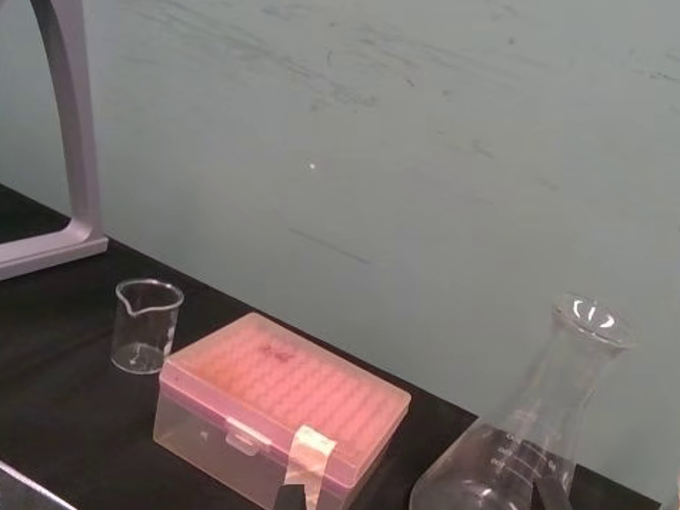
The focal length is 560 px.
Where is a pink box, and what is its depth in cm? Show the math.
Location: (267, 410)
Opposite edges: (172, 356), (369, 471)
Apparent span = sqrt((369 - 172)**2 + (471 - 356)**2) = 228 px
True span ~ 11.6 cm
Distance = focal length * true span / apparent span = 560 * 11.6 / 228 = 28.5 cm
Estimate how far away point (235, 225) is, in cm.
75.5
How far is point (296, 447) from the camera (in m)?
0.267
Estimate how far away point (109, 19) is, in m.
0.716
